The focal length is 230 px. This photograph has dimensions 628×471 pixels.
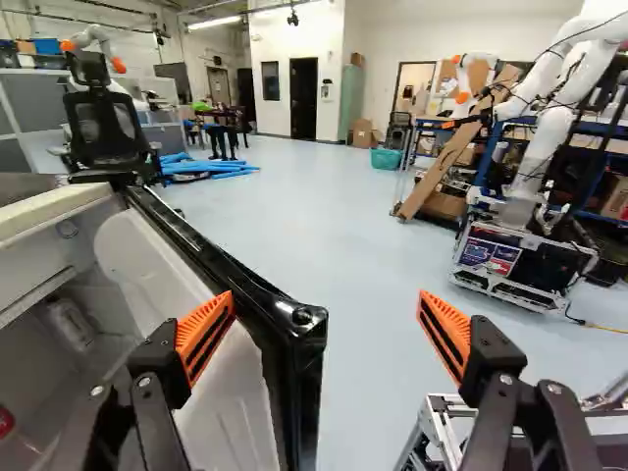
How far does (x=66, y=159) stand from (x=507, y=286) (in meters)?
2.827

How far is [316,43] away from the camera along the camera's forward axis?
5886 mm

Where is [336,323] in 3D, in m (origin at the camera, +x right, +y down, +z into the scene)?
(0.063, 0.385, 1.146)

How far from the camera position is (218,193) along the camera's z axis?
2.696 m

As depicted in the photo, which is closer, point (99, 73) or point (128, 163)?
point (99, 73)

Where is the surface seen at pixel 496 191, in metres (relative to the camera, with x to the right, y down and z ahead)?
(1.033, -0.316, 1.391)

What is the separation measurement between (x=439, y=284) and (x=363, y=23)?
24.398ft

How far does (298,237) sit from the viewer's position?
6.160 feet

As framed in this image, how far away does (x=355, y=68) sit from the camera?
599.5 cm

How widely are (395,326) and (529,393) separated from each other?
1.166m

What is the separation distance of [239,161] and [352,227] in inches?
95.27

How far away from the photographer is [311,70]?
6.234m

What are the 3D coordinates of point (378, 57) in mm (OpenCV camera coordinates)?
(1449, -4930, 6113)

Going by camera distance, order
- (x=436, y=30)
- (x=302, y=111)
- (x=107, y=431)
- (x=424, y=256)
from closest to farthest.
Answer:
(x=107, y=431), (x=424, y=256), (x=436, y=30), (x=302, y=111)

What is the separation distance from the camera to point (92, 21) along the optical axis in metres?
5.541

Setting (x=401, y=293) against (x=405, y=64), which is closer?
(x=401, y=293)

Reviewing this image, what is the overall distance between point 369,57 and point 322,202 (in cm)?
589.1

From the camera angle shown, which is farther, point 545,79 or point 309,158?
point 309,158

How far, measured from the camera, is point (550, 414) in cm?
9.0

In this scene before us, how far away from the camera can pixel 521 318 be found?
1.262m

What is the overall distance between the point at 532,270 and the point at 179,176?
3.518 metres

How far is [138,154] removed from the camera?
1.686 metres

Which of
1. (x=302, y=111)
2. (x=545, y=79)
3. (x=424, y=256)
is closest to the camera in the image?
(x=545, y=79)
